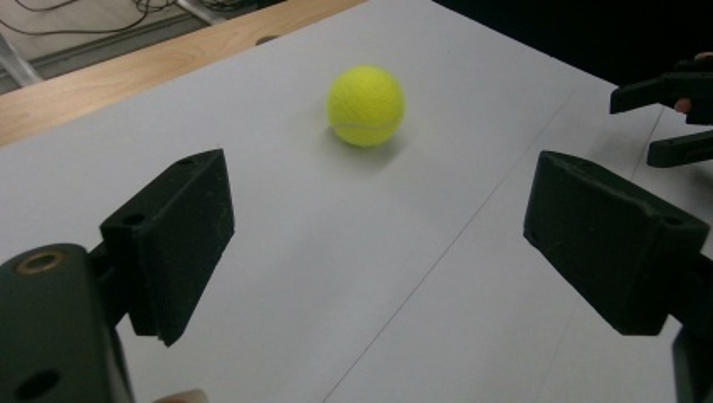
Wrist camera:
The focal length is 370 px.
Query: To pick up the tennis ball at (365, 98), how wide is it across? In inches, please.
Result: 2.5 inches.
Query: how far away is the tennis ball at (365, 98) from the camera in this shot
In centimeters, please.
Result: 28.0 centimeters.
